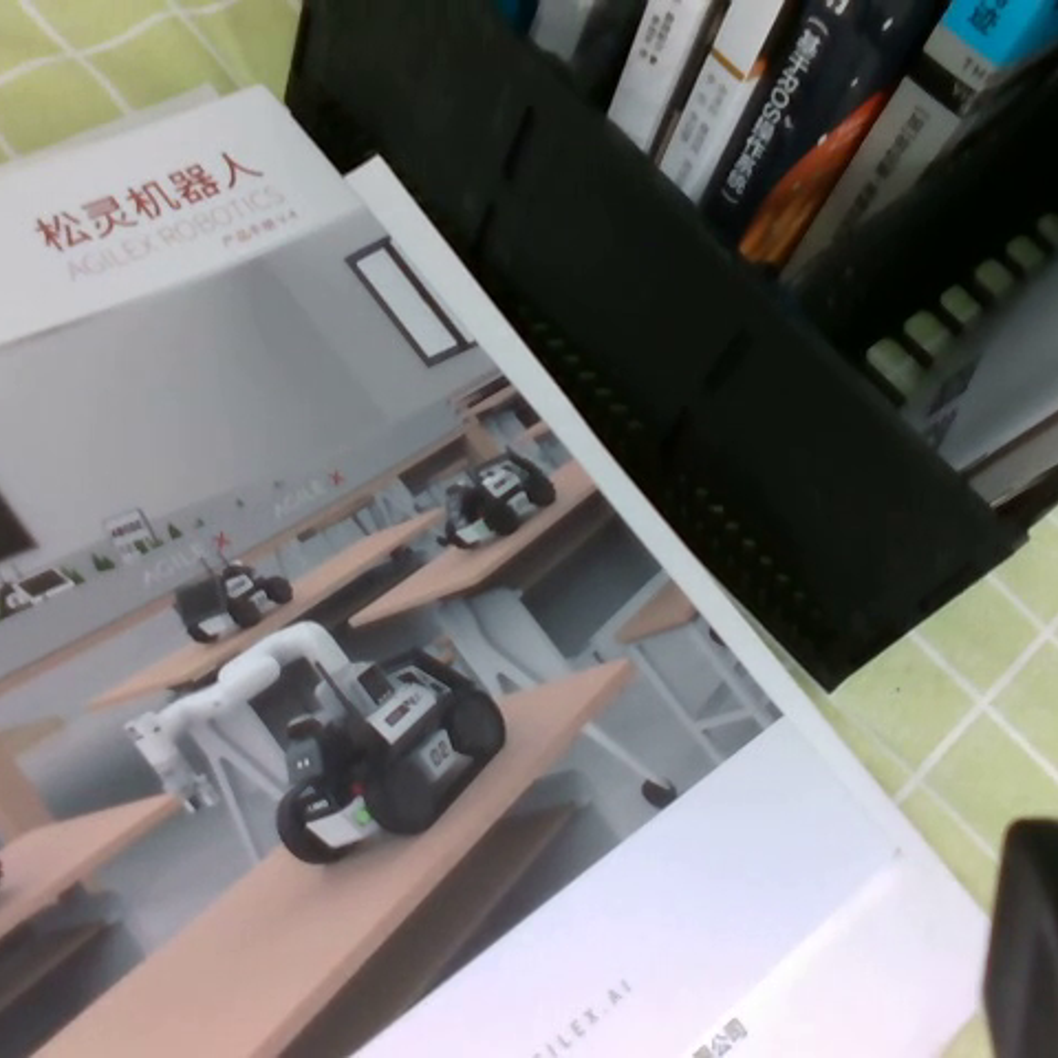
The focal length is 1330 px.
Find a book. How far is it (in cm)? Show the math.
Location: (732, 71)
Opposite edges: (697, 80), (749, 104)
Span in pixels = √((749 − 697)² + (104 − 80)²) = 57 px
Real span ≈ 1.5 cm
Depth = focal length × real span ÷ span in pixels = 1330 × 1.5 ÷ 57 = 35.0 cm
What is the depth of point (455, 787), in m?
0.315
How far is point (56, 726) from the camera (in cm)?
29.3
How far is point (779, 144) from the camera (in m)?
0.354
